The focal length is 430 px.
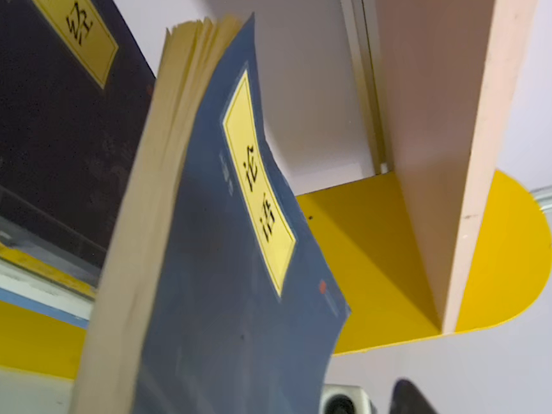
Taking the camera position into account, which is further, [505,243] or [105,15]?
[505,243]

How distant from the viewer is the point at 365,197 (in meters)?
0.581

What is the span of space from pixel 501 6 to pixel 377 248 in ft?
1.468

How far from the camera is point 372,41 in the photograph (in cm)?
39.1

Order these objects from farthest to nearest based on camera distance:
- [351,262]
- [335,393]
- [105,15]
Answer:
[351,262], [335,393], [105,15]

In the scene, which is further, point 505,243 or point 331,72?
point 505,243

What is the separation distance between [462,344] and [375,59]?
508mm

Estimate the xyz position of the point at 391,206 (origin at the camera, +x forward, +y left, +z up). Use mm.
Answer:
(564, -150, 4)

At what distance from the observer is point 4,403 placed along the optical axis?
0.405 metres

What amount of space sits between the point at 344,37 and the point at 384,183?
0.226 metres

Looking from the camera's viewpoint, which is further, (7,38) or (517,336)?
(517,336)

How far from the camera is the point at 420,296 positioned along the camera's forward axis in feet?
1.674

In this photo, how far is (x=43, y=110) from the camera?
0.191m

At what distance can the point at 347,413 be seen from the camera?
28.6 cm

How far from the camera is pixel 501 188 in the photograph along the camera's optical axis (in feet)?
1.726

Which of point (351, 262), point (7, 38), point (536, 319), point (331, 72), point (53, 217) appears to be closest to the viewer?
point (7, 38)

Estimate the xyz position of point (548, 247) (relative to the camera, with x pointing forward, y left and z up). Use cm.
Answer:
(48.7, -30.2, -4.0)

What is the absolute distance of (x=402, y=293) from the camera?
1.701 feet

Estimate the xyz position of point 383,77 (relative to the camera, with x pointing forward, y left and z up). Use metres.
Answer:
(0.430, -0.109, 0.125)

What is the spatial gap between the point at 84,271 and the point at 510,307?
43.6 cm

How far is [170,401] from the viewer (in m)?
0.086

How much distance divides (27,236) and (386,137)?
42.7cm

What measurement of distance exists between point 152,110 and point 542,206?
0.827 metres
